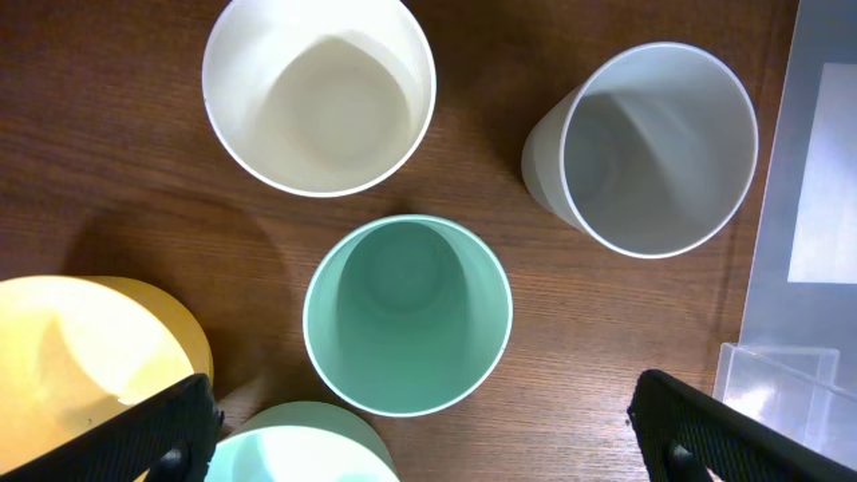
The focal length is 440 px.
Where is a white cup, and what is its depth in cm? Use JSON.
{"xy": [640, 149], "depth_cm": 22.1}
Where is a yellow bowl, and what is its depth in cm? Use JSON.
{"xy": [102, 339], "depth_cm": 23.5}
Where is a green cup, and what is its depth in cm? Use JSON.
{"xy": [409, 303], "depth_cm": 24.3}
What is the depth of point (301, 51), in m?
0.19
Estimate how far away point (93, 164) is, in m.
0.22
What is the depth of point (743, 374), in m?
0.26
